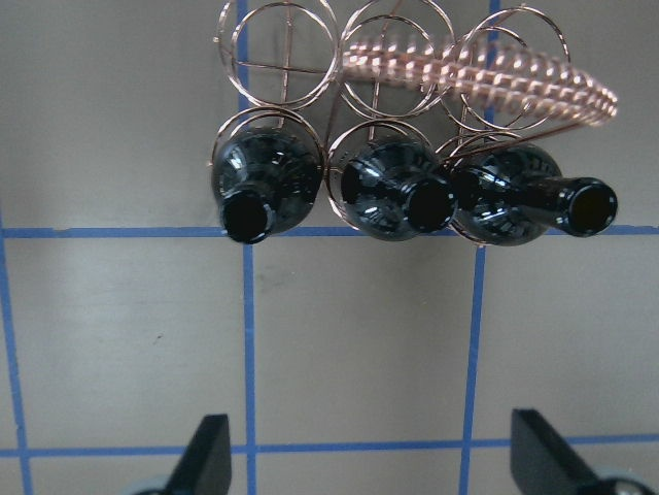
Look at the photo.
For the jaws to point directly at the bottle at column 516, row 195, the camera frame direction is up.
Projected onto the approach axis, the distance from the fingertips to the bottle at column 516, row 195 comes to fourteen centimetres.
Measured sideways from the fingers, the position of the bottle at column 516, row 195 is ten centimetres to the right.
